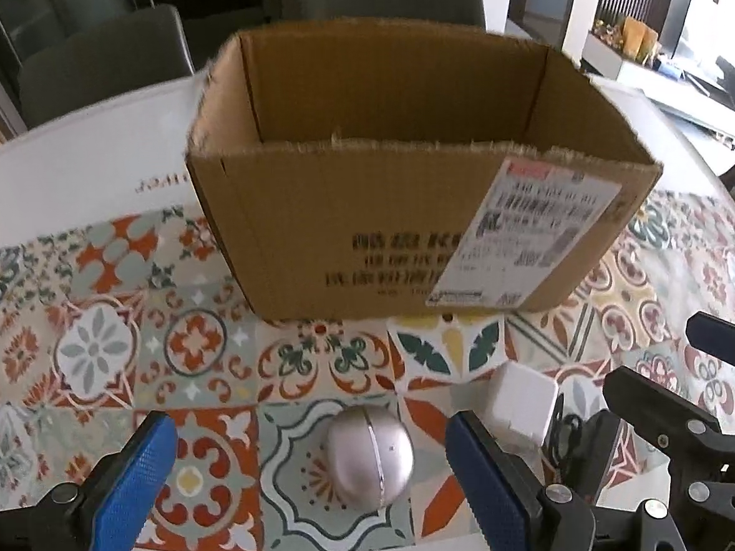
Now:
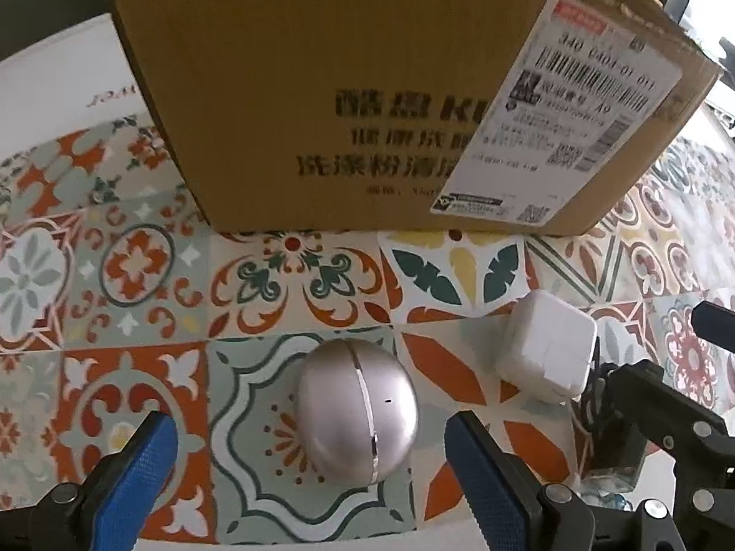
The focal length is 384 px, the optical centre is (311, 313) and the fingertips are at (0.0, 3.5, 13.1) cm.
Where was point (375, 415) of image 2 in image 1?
[382, 458]
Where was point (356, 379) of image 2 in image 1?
[368, 433]
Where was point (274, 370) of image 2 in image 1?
[308, 427]
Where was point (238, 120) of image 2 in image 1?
[284, 255]
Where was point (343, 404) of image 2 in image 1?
[359, 449]
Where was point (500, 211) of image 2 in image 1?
[481, 299]
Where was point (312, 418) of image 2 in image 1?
[336, 460]
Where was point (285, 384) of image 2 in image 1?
[316, 437]
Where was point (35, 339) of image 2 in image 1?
[108, 399]
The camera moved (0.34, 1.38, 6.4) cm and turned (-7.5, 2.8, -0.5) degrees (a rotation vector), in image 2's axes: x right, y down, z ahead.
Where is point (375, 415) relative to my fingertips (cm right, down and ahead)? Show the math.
Same point in image 1: (382, 458)
Lens distortion: too large to triangulate
Depth by eye ≈ 14.7 cm
Right of the camera = (x - centre x) × depth / focal length = (375 - 311) × 14.7 / 384 = 2.4 cm
Down from the camera = (y - centre y) × depth / focal length = (415 - 313) × 14.7 / 384 = 3.9 cm
From the fingertips = (right, down, depth) - fingertips = (2.4, 3.9, 14.7) - (0.0, 3.5, 13.1) = (2.4, 0.4, 1.6) cm
Between the fingers? maybe
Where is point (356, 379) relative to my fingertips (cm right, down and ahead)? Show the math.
Same point in image 1: (368, 433)
Lens distortion: small
Without the rotation = (368, 433) rotated by (7.5, -2.8, 0.5) degrees = (347, 380)
Parallax in x = 347 - 356 = -9 px, too small to triangulate
Depth by eye ≈ 15.2 cm
Right of the camera = (x - centre x) × depth / focal length = (356 - 311) × 15.2 / 384 = 1.8 cm
Down from the camera = (y - centre y) × depth / focal length = (379 - 313) × 15.2 / 384 = 2.6 cm
From the fingertips = (right, down, depth) - fingertips = (1.8, 2.6, 15.2) - (0.0, 3.5, 13.1) = (1.8, -0.9, 2.1) cm
Between the fingers? no
